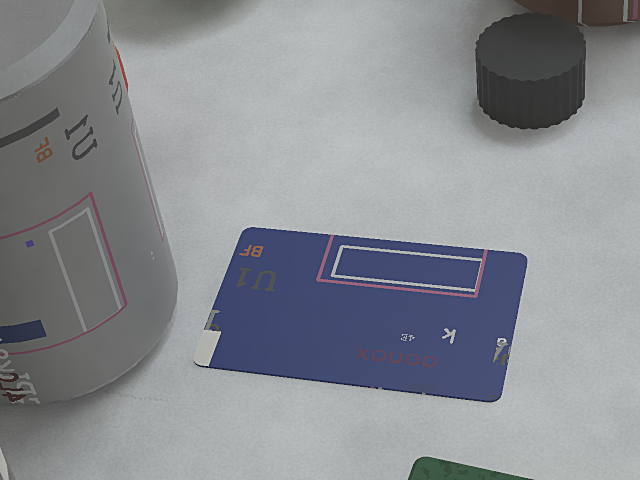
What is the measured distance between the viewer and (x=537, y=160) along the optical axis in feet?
1.42

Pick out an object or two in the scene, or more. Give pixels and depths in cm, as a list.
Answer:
- cap (530, 70): 43.2 cm

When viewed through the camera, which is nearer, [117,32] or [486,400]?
[486,400]

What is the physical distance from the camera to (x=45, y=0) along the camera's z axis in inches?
12.96

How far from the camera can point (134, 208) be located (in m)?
0.36

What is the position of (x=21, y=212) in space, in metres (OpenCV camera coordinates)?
(-0.071, -0.007, 0.334)

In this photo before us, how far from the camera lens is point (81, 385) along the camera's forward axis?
0.38m

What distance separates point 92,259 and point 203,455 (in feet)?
0.20

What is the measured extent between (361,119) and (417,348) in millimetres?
99

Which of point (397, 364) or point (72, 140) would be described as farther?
point (397, 364)

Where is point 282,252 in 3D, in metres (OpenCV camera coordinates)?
(-0.011, 0.004, 0.416)

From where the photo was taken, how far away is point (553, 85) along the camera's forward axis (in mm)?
431

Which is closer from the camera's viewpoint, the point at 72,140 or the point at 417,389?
the point at 72,140

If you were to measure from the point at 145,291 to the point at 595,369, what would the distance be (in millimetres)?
122

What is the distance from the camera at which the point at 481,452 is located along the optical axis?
36.0cm

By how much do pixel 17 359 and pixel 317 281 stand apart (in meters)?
0.09

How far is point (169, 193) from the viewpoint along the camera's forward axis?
1.447ft

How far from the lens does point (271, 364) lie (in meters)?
0.39
